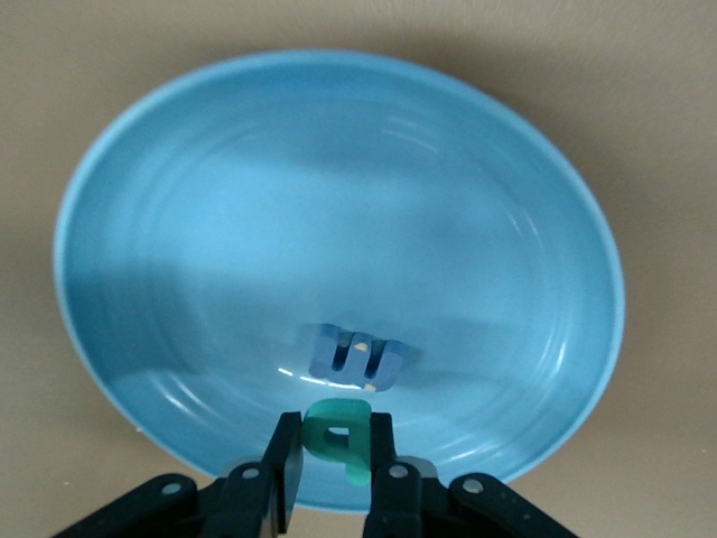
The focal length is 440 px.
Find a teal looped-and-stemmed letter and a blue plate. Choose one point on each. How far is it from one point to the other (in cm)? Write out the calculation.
Teal looped-and-stemmed letter: pixel (337, 435), depth ≈ 15.8 cm
Blue plate: pixel (225, 224), depth ≈ 16.0 cm
Gap across the image ≈ 8.7 cm
Depth gap = 16.0 - 15.8 = 0.2 cm
Total distance = sqrt(gap across the image^2 + depth gap^2) = sqrt(8.7^2 + 0.2^2) = 8.7 cm
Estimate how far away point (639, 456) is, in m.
0.21
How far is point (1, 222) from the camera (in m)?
0.17
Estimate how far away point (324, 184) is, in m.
0.15
